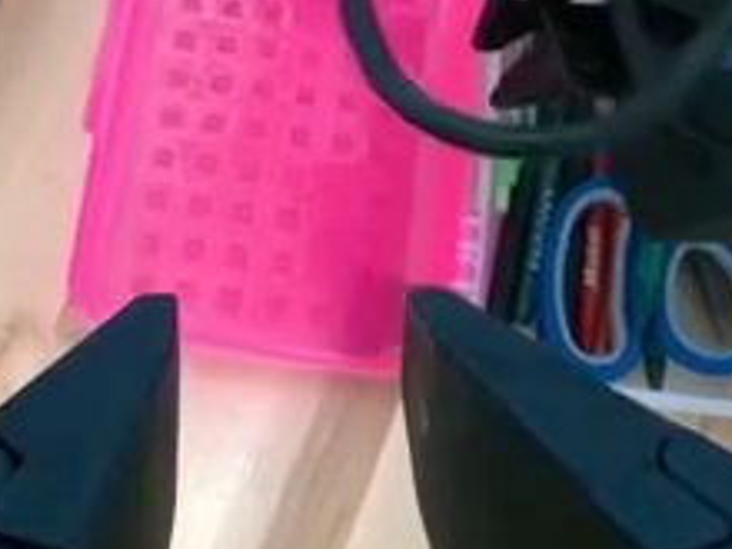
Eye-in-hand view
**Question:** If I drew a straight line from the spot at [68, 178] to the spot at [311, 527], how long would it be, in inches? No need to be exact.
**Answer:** My estimate is 6 in.

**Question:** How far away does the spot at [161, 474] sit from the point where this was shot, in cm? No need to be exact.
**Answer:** Roughly 9 cm.

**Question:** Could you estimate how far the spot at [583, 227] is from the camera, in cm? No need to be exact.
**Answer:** It's about 40 cm away.

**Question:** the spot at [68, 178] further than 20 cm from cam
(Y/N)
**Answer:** Y

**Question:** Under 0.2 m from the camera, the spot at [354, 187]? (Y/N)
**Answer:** N

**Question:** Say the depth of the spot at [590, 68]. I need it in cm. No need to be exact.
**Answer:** Estimated at 31 cm.

